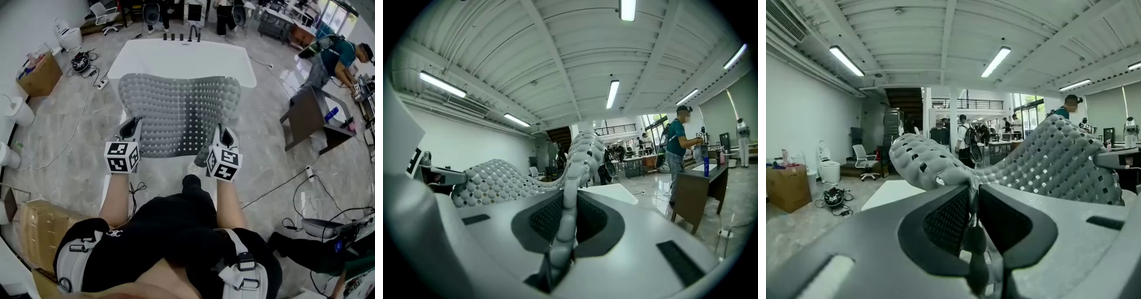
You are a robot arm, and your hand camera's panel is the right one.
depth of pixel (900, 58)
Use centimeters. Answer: 217.4
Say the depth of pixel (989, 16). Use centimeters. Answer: 105.0
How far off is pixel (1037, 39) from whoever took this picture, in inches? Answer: 50.8
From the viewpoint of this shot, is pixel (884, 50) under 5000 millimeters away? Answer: Yes
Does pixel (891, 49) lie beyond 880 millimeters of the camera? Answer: Yes
